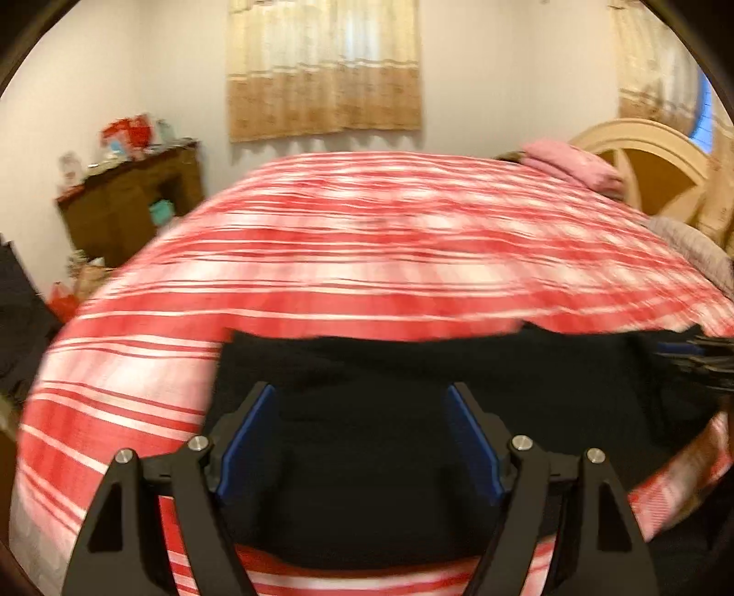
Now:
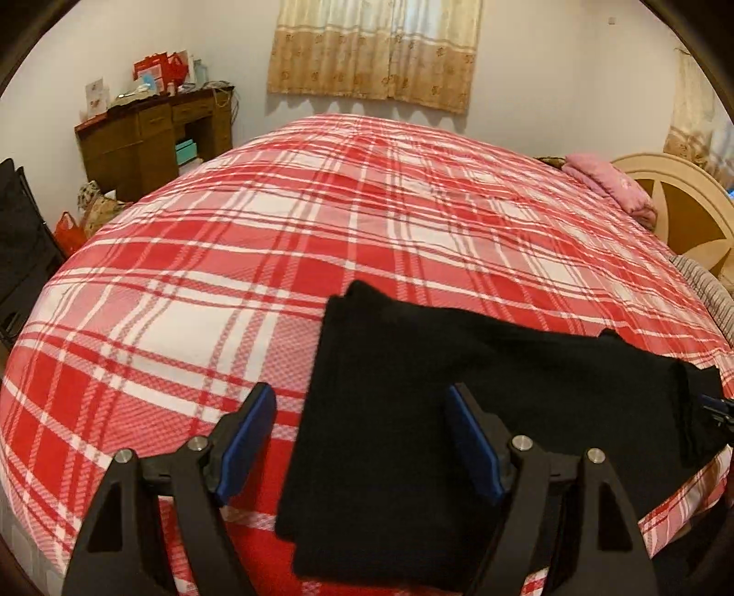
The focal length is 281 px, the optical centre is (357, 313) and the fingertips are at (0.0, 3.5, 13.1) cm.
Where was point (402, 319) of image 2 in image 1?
[266, 354]
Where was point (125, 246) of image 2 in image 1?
[102, 320]
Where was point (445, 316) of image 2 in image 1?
[310, 345]
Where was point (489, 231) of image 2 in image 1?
[402, 251]
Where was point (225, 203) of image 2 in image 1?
[172, 275]
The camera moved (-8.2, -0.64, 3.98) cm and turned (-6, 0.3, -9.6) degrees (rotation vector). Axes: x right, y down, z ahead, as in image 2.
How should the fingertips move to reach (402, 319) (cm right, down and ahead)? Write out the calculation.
In image 1: (266, 354)
Lens distortion: small
Without the rotation = (266, 354) rotated by (6, -0.3, 9.6) degrees = (262, 309)
Disparity in x = 262 - 402 = -140 px
Pixels from centre = 262 - 357 = -95 px
Depth = (focal length * move right - pixels from centre * move ahead) / disparity = (281 * (-8.2) - (-95) * 3.98) / (-140) = (-2304.2 - (-378.1)) / (-140) = -1926.1 / (-140) = 13.8 cm
Right of the camera = (x - centre x) * depth / focal length = (402 - 357) * 13.8 / 281 = 2.2 cm
Down from the camera = (y - centre y) * depth / focal length = (319 - 313) * 13.8 / 281 = 0.3 cm
From the fingertips = (right, down, depth) - fingertips = (2.2, 0.3, 13.8) - (0.0, 3.5, 13.1) = (2.2, -3.2, 0.7) cm
Between the fingers? no
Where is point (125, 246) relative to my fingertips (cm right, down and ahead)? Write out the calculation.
In image 1: (102, 320)
Lens distortion: too large to triangulate
Depth by eye ≈ 16.9 cm
Right of the camera ≈ -19.2 cm
Down from the camera ≈ -5.5 cm
From the fingertips = (right, down, depth) - fingertips = (-19.2, -5.5, 16.9) - (0.0, 3.5, 13.1) = (-19.2, -9.0, 3.8) cm
Between the fingers? no
